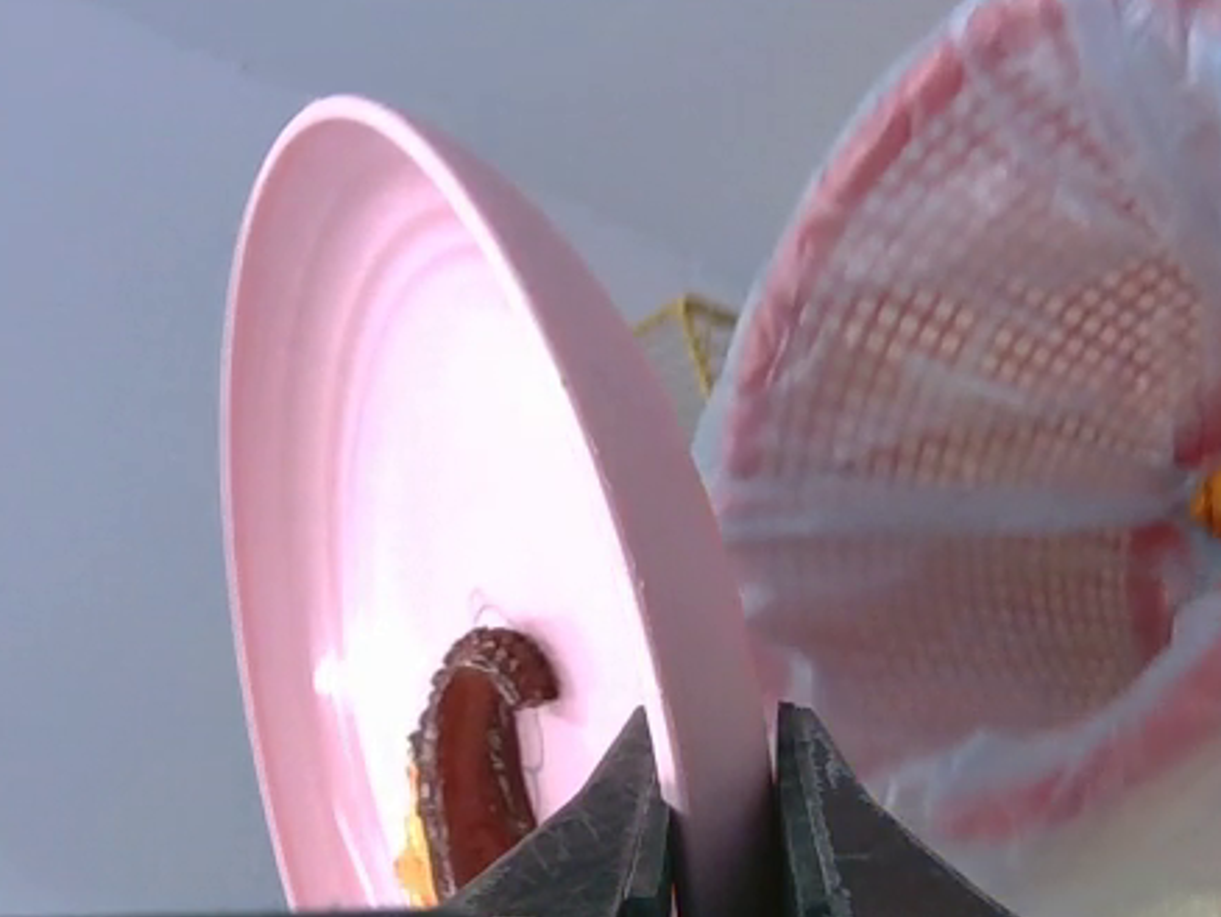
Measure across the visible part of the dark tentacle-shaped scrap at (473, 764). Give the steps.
True span ~ 2.0 cm
Opposite edges: (413, 755), (521, 772)
Span in pixels = sqrt((521 - 413)**2 + (772 - 755)**2) = 109 px
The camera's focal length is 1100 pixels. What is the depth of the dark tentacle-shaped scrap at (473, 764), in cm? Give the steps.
Distance = focal length * true span / span in pixels = 1100 * 2.0 / 109 = 20.2 cm
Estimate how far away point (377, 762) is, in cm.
25.3
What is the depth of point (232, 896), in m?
0.651
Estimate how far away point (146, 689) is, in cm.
62.5
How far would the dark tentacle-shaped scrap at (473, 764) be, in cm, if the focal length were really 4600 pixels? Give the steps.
Distance = focal length * true span / span in pixels = 4600 * 2.0 / 109 = 84.4 cm
